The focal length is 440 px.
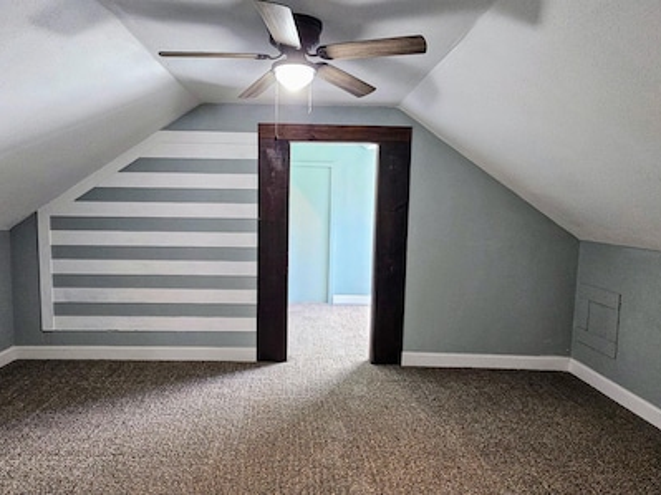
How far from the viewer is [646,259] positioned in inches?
112

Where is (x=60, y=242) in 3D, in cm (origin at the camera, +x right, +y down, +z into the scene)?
(-208, -4, 333)

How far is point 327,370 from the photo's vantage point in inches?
134

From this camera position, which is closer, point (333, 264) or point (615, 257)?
point (615, 257)

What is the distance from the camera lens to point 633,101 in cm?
163

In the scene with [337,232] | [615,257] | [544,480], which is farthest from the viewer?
[337,232]

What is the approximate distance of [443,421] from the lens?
2649 mm

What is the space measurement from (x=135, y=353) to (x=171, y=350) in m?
0.29

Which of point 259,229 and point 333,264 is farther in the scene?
point 333,264

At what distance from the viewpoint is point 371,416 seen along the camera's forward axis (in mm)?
2675

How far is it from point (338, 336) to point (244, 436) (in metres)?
2.01

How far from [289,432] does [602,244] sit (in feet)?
8.36

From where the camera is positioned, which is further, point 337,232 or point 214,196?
point 337,232

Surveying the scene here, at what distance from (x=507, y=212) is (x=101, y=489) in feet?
10.3

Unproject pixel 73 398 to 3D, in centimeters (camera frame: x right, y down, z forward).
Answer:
(-165, 97, 277)

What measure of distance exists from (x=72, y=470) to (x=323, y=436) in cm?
124

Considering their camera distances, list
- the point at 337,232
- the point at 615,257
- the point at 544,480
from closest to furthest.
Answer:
the point at 544,480
the point at 615,257
the point at 337,232

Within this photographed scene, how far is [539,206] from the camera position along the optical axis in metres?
3.32

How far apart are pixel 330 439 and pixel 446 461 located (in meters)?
0.60

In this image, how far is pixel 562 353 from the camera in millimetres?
3570

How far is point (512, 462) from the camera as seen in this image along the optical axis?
2254 millimetres

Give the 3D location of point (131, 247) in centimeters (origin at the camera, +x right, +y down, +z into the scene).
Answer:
(-155, 0, 337)

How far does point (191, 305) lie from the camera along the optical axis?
3459 millimetres
